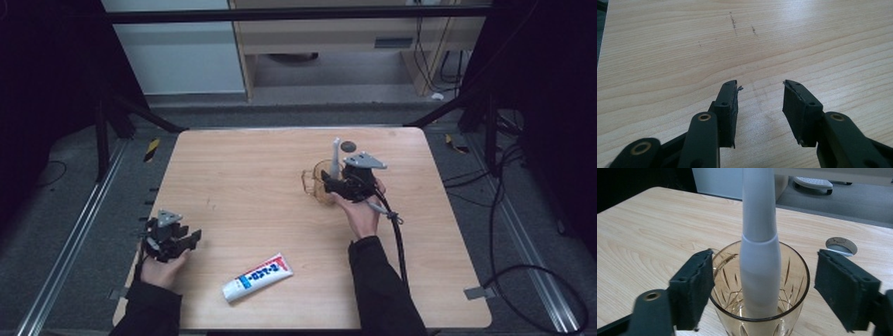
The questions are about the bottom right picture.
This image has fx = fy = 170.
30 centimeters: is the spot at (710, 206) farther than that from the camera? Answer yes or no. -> Yes
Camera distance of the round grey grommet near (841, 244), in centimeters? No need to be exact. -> The depth of the round grey grommet near (841, 244) is 29 centimeters.
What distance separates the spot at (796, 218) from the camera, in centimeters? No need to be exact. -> From where the picture was taken, the spot at (796, 218) is about 35 centimeters away.
